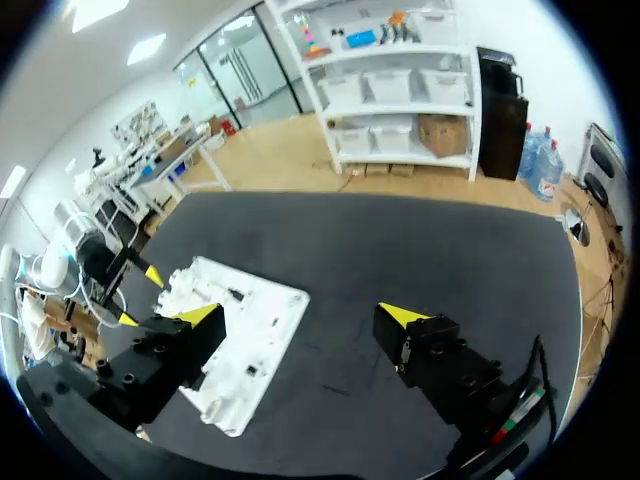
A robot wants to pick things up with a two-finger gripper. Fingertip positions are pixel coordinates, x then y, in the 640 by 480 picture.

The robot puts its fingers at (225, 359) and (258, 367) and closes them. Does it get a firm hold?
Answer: No

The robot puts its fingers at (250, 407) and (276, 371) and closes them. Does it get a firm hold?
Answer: No

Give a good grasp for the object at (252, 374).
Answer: [[244, 379], [270, 362]]

